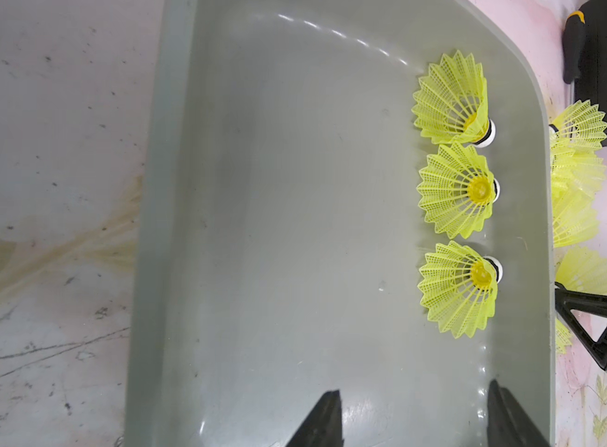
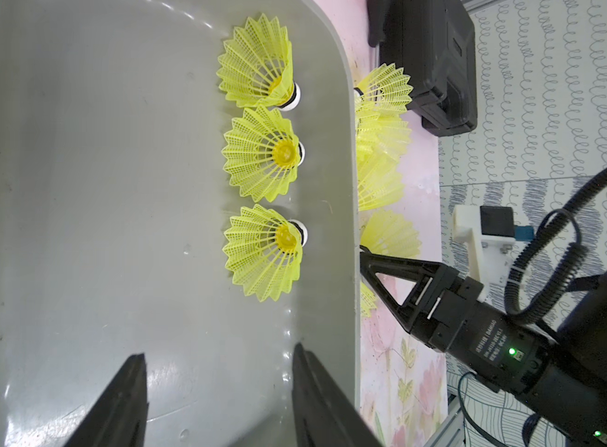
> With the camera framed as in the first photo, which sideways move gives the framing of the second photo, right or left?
right
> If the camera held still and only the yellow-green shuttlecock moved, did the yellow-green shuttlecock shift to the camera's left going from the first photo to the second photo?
yes
